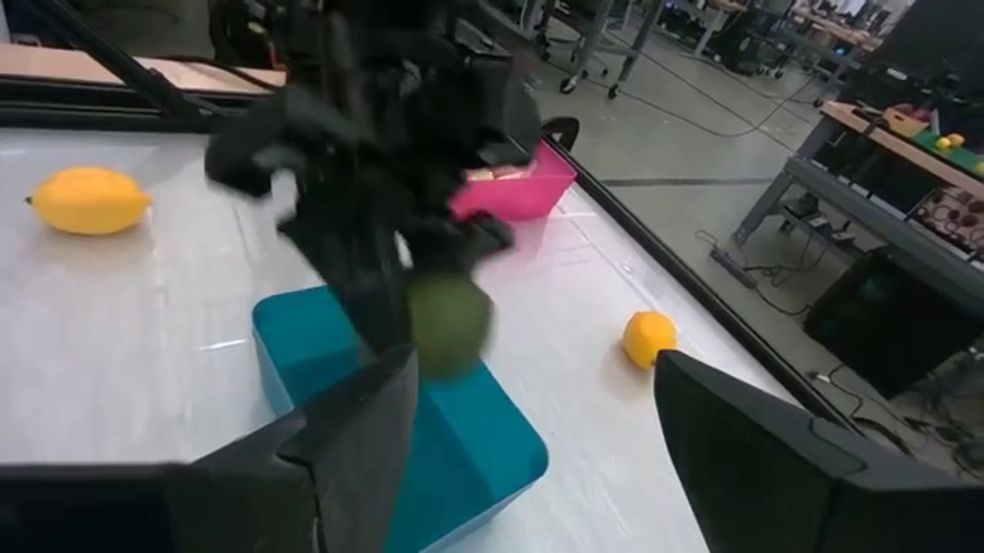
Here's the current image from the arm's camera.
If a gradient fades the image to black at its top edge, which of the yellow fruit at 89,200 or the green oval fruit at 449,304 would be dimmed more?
The yellow fruit.

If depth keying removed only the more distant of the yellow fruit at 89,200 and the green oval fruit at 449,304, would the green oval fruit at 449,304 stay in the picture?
Yes.

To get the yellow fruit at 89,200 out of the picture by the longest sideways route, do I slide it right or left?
Right.

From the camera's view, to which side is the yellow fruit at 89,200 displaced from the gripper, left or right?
Left.

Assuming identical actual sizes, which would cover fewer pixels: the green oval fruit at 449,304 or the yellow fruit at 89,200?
The yellow fruit.

